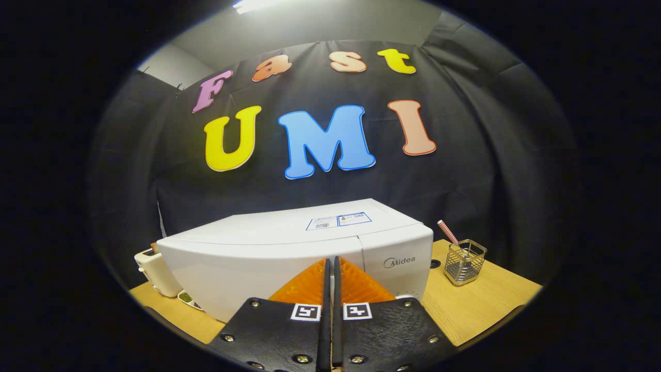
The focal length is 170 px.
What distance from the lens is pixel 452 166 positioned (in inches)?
21.49

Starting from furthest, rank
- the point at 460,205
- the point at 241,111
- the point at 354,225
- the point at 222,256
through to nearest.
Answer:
1. the point at 241,111
2. the point at 460,205
3. the point at 354,225
4. the point at 222,256

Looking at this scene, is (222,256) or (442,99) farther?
(442,99)

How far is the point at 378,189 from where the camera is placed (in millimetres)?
591

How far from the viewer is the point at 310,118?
59.1 cm

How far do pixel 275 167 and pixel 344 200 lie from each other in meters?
0.295

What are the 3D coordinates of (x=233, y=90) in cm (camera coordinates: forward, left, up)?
(59.5, 53.1, 60.6)

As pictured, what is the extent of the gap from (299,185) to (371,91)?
538mm

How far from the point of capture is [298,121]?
0.592 meters

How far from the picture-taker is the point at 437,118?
0.556 metres

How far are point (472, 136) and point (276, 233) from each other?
2.624 ft

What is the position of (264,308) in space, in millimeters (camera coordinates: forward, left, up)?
(59, 36, -67)

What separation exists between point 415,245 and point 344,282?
0.256 ft

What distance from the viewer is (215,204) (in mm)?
606

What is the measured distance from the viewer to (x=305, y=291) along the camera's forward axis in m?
0.088

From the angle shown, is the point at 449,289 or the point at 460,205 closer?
the point at 449,289

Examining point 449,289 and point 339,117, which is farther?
point 339,117

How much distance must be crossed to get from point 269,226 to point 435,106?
2.601ft

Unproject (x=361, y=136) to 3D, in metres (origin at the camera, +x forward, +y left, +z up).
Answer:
(0.587, -0.094, 0.239)

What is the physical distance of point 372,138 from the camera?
0.587 metres

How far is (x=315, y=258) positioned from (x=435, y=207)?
58.3cm

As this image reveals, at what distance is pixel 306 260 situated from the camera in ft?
0.447

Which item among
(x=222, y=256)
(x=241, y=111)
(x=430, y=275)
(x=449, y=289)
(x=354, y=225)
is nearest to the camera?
(x=222, y=256)
